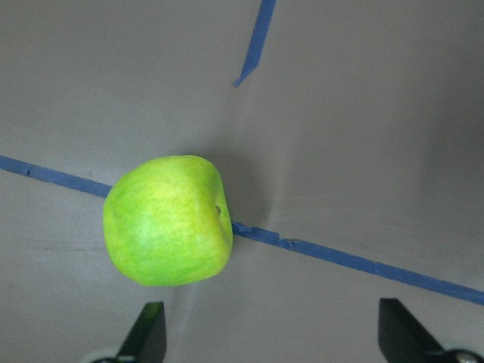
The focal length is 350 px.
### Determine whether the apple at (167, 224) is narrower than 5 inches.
Yes

